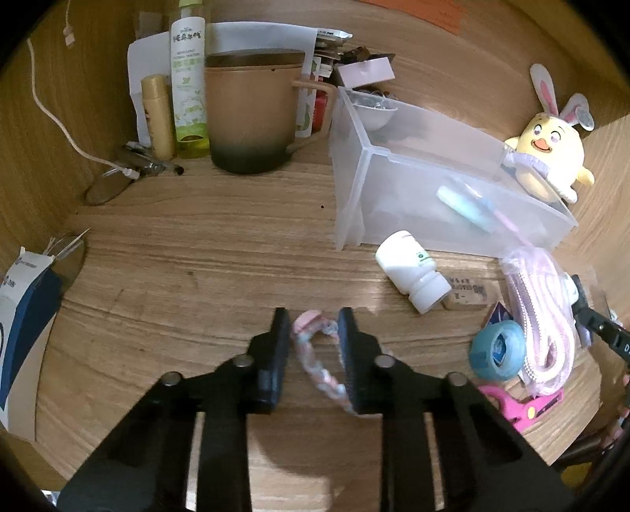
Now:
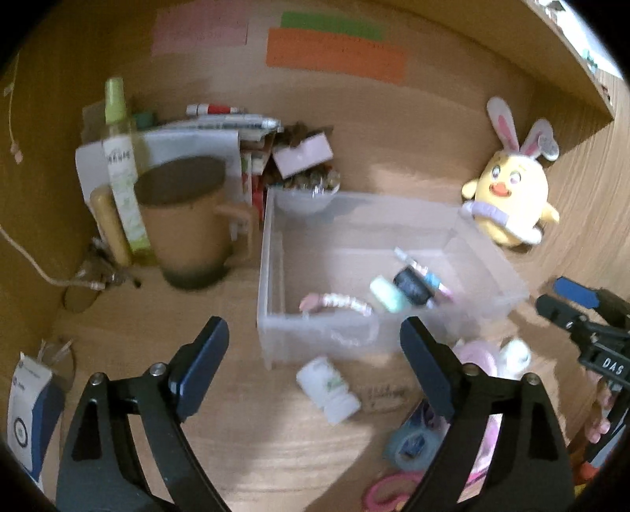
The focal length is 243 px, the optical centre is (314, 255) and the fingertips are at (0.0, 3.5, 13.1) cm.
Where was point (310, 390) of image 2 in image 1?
[394, 266]
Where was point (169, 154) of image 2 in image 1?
[238, 45]
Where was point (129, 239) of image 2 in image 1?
[178, 125]
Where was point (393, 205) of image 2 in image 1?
[449, 132]
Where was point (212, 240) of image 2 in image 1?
[283, 113]
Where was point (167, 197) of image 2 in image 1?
[242, 63]
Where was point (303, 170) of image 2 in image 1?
[366, 86]
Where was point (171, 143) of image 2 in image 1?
[243, 34]
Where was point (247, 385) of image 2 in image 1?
[312, 265]
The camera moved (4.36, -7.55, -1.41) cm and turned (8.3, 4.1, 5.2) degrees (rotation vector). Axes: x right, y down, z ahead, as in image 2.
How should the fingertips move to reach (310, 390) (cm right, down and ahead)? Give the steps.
Same point in image 1: (394, 266)
Lens distortion: too large to triangulate
Estimated depth ≈ 15.7 cm
Right of the camera ≈ -0.3 cm
Down from the camera ≈ 9.8 cm
From the fingertips = (right, down, depth) - fingertips = (-0.3, 9.8, 15.7) - (0.0, 3.5, 13.1) = (-0.3, 6.3, 2.6) cm
Between the fingers? no
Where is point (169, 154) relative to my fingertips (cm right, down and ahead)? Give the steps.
Same point in image 1: (238, 45)
Lens distortion: too large to triangulate
Estimated depth ≈ 20.2 cm
Right of the camera ≈ -15.1 cm
Down from the camera ≈ -10.4 cm
From the fingertips = (right, down, depth) - fingertips = (-15.1, -10.4, 20.2) - (0.0, 3.5, 13.1) = (-15.1, -13.9, 7.1) cm
Between the fingers? no
